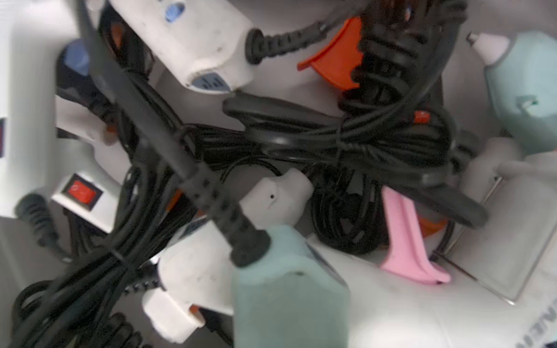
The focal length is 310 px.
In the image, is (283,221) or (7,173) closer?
(7,173)

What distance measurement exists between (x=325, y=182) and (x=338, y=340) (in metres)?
0.091

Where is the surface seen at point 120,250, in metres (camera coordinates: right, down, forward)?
(-0.058, 0.026, 0.110)

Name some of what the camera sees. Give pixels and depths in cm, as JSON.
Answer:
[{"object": "pale green glue gun", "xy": [286, 307], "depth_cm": 8.1}]

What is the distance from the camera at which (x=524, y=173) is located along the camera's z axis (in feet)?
0.437

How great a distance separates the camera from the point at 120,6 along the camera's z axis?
0.141m

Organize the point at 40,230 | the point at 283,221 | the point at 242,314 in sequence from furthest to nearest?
the point at 283,221
the point at 40,230
the point at 242,314

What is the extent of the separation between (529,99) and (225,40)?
13.2 centimetres

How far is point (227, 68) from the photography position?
12.3 centimetres

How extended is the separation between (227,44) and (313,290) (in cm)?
8.6

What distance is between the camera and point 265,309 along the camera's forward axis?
0.081m

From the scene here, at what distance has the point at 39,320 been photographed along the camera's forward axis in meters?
0.088

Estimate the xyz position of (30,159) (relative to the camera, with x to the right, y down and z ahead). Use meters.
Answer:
(-0.096, -0.005, 0.116)

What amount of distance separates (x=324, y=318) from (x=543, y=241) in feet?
0.299

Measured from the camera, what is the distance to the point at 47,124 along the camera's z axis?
127 millimetres

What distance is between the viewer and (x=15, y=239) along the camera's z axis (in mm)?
157

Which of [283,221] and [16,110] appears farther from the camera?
[283,221]

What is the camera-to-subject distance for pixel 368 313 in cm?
12.0
